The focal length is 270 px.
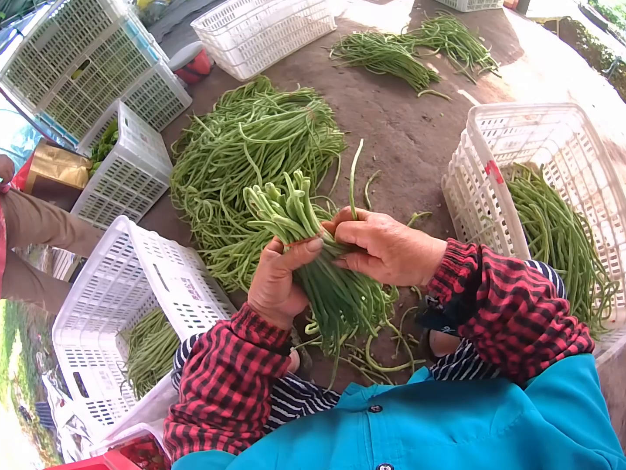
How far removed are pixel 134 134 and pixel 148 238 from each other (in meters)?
0.543

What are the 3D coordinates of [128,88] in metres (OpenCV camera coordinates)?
(-0.856, -0.663, 0.875)

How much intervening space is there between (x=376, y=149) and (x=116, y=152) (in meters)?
0.885

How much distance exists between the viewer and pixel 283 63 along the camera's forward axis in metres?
1.096

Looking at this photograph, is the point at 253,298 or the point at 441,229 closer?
the point at 253,298

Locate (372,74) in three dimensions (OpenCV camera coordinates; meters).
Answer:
(0.237, -0.647, 0.922)

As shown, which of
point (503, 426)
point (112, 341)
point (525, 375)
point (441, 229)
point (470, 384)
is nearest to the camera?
point (503, 426)

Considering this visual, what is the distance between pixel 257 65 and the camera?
40.49 inches

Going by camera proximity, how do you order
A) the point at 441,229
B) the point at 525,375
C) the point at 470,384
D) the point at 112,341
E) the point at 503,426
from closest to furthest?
the point at 503,426
the point at 525,375
the point at 470,384
the point at 441,229
the point at 112,341

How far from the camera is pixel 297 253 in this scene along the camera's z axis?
0.887 ft

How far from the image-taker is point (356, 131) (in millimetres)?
871

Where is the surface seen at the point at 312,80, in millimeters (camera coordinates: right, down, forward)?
(-7, -613, 945)

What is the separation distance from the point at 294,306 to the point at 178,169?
0.728m

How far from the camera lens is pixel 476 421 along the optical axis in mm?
170

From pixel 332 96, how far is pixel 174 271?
80.6 centimetres

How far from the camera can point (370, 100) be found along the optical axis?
2.891 ft

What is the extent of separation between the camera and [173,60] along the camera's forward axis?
3.704 feet

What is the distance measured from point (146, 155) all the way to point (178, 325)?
0.723 m

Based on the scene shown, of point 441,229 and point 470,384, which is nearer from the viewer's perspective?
point 470,384

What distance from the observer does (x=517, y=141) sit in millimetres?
534

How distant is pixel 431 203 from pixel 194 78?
4.542 feet

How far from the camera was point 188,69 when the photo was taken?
107.7 centimetres
